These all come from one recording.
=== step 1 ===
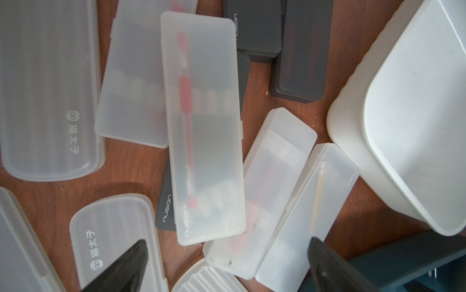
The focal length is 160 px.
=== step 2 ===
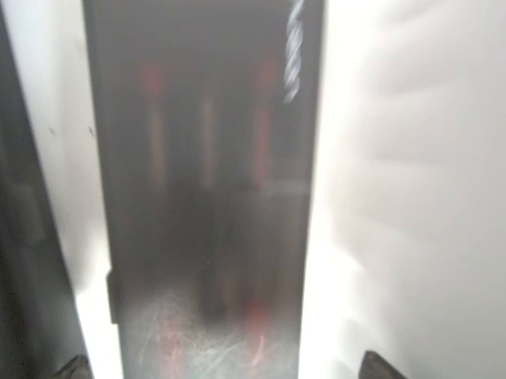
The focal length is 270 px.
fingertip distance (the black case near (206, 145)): 7.5 cm
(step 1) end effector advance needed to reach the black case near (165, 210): 6.4 cm
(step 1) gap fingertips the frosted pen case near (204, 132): 9.6 cm
